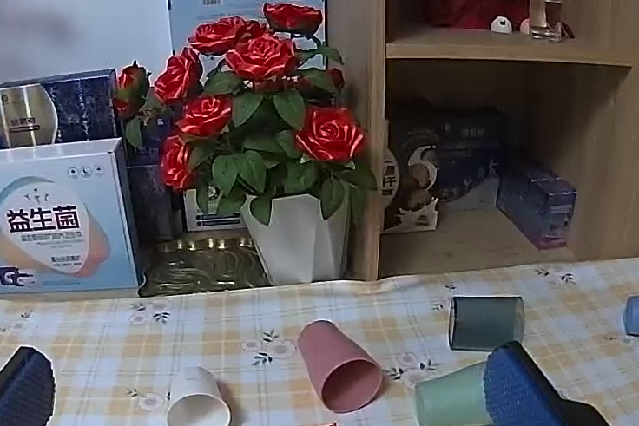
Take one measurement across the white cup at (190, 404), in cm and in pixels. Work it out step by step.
Actual span ≈ 5.9 cm
Edges: (169, 404), (227, 404)
Apparent span = 227 − 169 = 58 px
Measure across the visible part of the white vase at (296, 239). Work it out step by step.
Actual span ≈ 13.1 cm
Edges: (255, 244), (346, 233)
Apparent span = √((346 − 255)² + (244 − 233)²) = 92 px
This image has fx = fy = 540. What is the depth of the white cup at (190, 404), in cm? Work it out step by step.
Distance = focal length × actual span ÷ apparent span = 540 × 5.9 ÷ 58 = 54.9 cm
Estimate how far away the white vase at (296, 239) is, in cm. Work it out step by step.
Distance = focal length × actual span ÷ apparent span = 540 × 13.1 ÷ 92 = 76.9 cm
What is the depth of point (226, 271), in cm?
88.9
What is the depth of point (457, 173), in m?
1.017
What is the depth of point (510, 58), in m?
0.645
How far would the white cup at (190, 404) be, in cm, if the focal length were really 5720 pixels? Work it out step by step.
Distance = focal length × actual span ÷ apparent span = 5720 × 5.9 ÷ 58 = 581.9 cm
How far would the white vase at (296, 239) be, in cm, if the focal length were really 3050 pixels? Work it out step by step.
Distance = focal length × actual span ÷ apparent span = 3050 × 13.1 ÷ 92 = 434.3 cm
